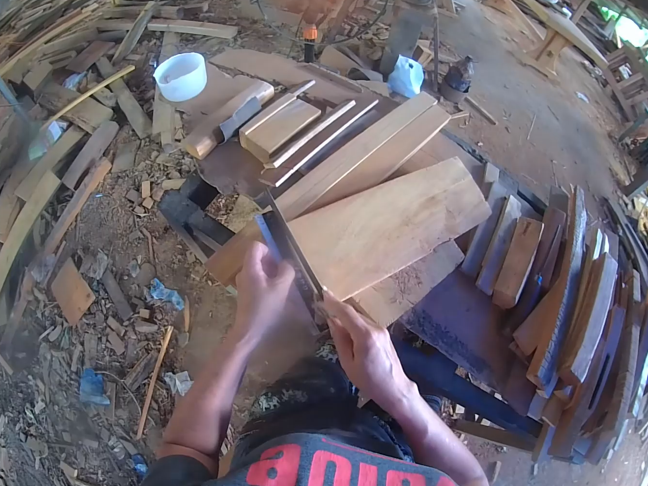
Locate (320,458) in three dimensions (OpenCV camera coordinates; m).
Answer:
(-0.003, 0.200, 0.225)

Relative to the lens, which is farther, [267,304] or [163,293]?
[163,293]

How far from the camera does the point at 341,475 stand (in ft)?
0.698

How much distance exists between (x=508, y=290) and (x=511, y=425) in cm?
26.6

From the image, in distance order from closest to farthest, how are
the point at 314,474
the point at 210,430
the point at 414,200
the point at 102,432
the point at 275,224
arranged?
1. the point at 314,474
2. the point at 210,430
3. the point at 275,224
4. the point at 414,200
5. the point at 102,432

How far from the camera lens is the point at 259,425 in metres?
0.453

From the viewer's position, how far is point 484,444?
3.043ft

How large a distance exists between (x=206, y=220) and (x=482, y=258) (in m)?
0.487

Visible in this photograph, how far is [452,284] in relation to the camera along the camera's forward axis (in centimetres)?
46.6

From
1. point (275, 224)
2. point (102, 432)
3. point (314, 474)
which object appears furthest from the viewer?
point (102, 432)

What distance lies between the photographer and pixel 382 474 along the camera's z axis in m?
0.223

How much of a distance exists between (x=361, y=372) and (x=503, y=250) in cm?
35.2

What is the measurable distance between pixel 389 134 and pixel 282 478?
0.564 m

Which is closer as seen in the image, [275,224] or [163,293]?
[275,224]

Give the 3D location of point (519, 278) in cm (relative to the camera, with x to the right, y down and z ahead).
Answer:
(33.4, 5.5, 42.8)

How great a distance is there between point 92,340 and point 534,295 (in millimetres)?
1513

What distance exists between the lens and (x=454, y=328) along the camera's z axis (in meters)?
0.441

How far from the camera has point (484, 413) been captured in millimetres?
399

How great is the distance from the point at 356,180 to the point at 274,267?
0.659ft

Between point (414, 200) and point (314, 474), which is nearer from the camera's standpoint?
point (314, 474)

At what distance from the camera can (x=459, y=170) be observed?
53.0 cm

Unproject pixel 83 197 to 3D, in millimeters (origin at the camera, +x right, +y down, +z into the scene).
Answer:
(-1226, -255, 1146)

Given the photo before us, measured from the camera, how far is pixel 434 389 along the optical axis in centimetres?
42.2
